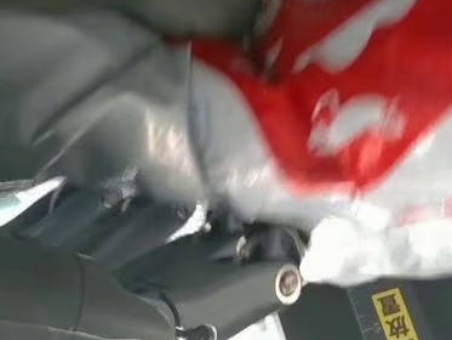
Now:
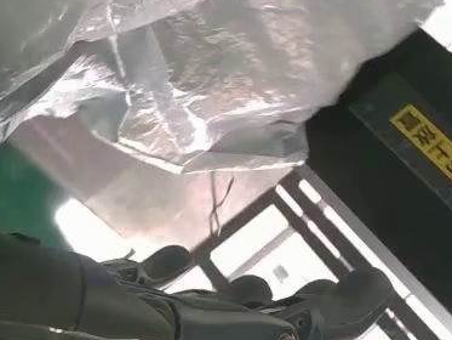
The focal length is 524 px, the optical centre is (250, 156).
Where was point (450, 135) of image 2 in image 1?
[422, 339]
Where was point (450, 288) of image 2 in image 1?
out of view
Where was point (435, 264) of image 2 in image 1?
out of view
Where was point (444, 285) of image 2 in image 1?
out of view
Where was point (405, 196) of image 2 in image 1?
out of view
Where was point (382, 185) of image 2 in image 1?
out of view
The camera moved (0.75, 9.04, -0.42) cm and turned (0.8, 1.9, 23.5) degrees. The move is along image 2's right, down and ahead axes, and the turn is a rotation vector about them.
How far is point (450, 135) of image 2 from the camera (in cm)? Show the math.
In image 1: (422, 339)
Lens distortion: small
With the camera's turn undone = (422, 339) rotated by (-0.8, -1.9, -23.5) degrees = (463, 265)
Shift in y = 265 − 135 = 130 px
Pixels from centre = 265 − 156 = 109 px
Depth = (focal length × move down − pixels from centre × move ahead) ÷ shift = (524 × 9.04 − 109 × (-0.42)) ÷ 130 = (4736.96 − (-45.78)) ÷ 130 = 4782.74 ÷ 130 = 36.8 cm
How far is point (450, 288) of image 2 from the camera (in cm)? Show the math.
In image 1: out of view, so can't triangulate
Estimated depth ≈ 32.5 cm
